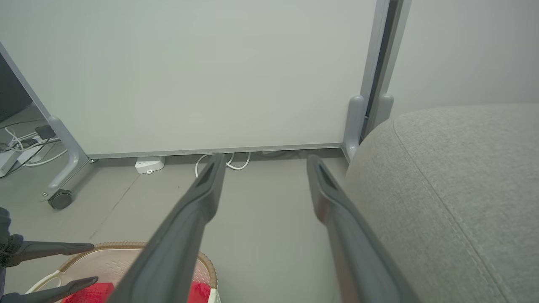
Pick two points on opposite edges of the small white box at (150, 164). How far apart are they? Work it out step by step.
Physical size ~ 10.0 cm
Opposite edges: (135, 166), (163, 164)
Size in pixels = sqrt((163 - 135)**2 + (166 - 164)**2) = 28 px
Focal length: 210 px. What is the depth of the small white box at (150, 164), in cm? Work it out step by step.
Distance = focal length * physical size / size in pixels = 210 * 10.0 / 28 = 75.0 cm
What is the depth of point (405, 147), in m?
0.249
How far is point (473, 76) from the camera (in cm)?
51.8
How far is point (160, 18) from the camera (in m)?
0.469
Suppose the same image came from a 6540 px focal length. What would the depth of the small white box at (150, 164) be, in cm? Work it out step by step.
Distance = focal length * physical size / size in pixels = 6540 * 10.0 / 28 = 2335.7 cm
